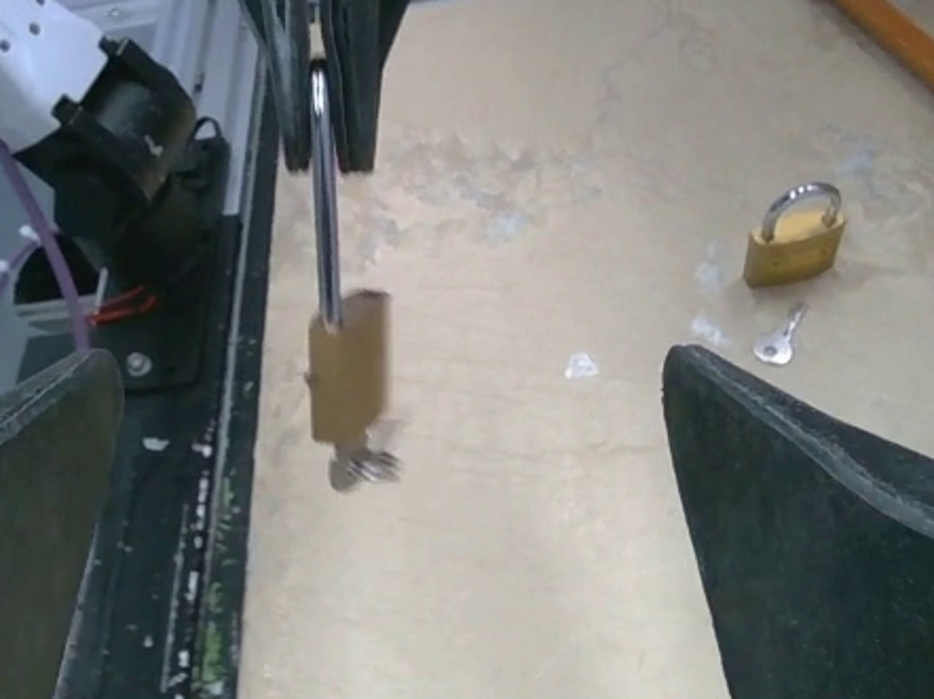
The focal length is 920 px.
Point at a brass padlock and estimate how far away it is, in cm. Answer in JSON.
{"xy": [789, 254], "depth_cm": 47.8}
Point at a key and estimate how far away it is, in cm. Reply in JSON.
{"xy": [772, 347], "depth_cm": 47.8}
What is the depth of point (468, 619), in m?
0.43
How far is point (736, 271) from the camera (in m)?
0.51
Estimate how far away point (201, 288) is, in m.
0.57
